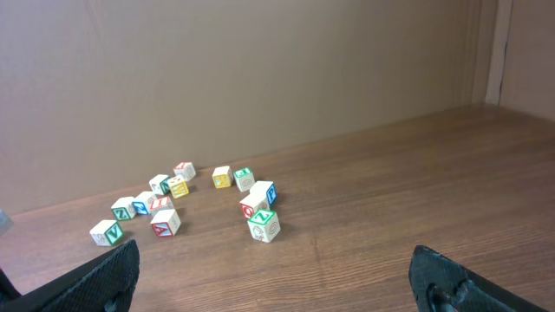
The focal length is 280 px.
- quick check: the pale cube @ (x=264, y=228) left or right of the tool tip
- Left.
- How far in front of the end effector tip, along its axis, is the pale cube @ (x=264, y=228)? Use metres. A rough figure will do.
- The pale cube @ (x=264, y=228): 0.23 m.
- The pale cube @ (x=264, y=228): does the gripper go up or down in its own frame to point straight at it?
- It's down in the gripper's frame.
